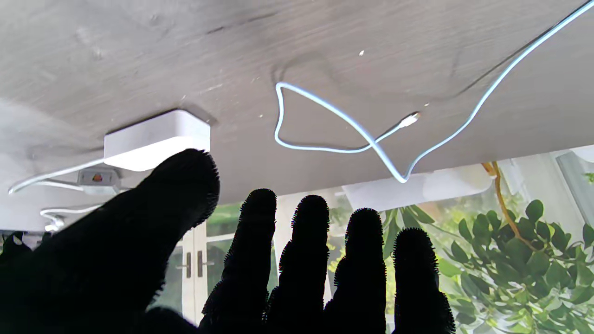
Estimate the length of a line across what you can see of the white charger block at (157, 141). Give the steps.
Actual size ≈ 12.4 cm
Edge pixels: (104, 158), (209, 125)
Size in pixels = √((209 - 104)² + (158 - 125)²) = 110 px
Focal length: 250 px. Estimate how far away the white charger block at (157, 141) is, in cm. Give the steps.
Distance = focal length × actual size / size in pixels = 250 × 12.4 / 110 = 28.2 cm
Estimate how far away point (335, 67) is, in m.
0.212
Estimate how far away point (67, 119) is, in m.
0.252
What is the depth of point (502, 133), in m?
0.358
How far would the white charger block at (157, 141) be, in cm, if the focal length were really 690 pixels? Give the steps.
Distance = focal length × actual size / size in pixels = 690 × 12.4 / 110 = 77.8 cm
